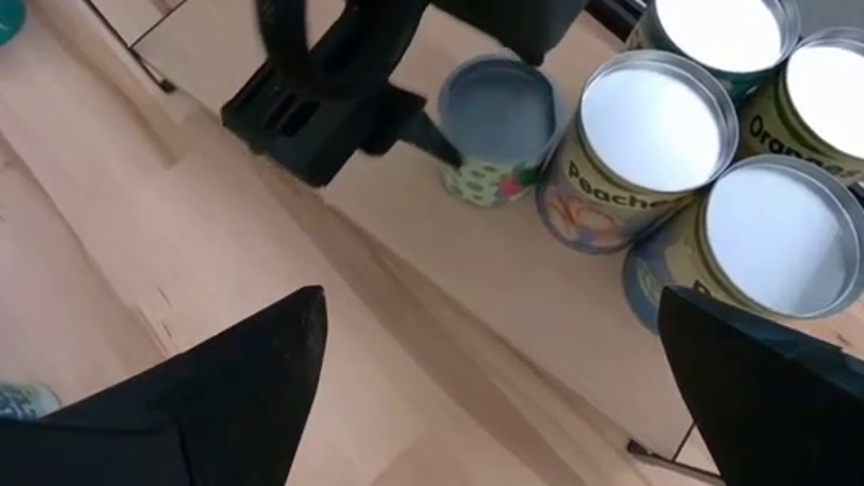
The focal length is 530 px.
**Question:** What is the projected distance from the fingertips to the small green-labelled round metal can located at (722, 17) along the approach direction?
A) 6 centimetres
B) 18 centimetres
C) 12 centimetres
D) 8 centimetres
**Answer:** B) 18 centimetres

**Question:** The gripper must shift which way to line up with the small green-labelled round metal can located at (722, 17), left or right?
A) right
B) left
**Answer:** A) right

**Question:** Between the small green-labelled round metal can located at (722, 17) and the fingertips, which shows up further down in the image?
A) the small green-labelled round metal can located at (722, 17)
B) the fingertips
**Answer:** B) the fingertips

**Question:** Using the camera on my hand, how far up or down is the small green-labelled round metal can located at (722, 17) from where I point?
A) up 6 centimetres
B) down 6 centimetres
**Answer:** A) up 6 centimetres

